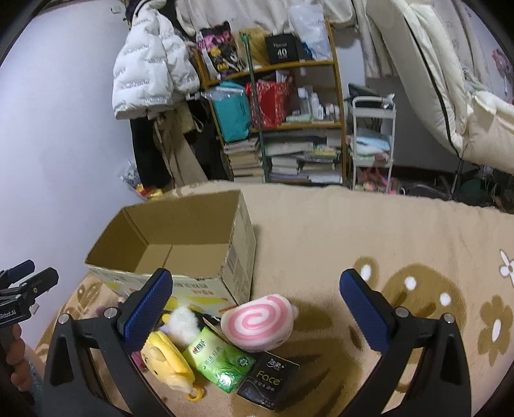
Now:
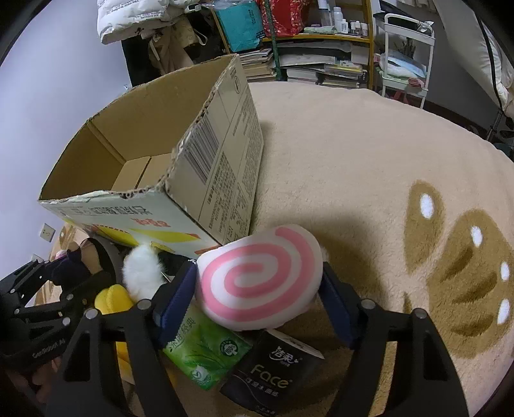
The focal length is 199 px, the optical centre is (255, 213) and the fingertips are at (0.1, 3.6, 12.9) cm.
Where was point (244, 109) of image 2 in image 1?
[245, 227]
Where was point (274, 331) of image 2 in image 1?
[268, 352]
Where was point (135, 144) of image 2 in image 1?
[160, 235]
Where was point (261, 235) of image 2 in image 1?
[259, 300]
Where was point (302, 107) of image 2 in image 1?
[283, 211]
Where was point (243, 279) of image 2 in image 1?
[252, 321]
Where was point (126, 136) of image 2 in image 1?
[154, 227]
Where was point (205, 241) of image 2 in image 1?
[230, 303]
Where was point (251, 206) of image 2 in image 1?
[250, 285]
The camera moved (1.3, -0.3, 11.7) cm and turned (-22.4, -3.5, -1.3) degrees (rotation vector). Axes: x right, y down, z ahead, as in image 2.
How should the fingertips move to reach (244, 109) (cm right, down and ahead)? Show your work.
In image 1: (245, 227)
Lens distortion: too large to triangulate
Depth ≈ 14.5 cm
Right of the camera ≈ -0.9 cm
Down from the camera ≈ -8.4 cm
Offset = (right, down, depth) - fingertips = (-0.9, -8.4, 14.5) - (0.1, 3.6, 12.9) = (-1.0, -12.0, 1.6) cm
Between the fingers? no
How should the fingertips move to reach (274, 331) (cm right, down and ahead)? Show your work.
In image 1: (268, 352)
Lens distortion: too large to triangulate
Depth ≈ 11.7 cm
Right of the camera ≈ 1.3 cm
Down from the camera ≈ 8.0 cm
Offset = (right, down, depth) - fingertips = (1.3, 8.0, 11.7) - (0.1, 3.6, 12.9) = (1.2, 4.4, -1.2) cm
Between the fingers? no
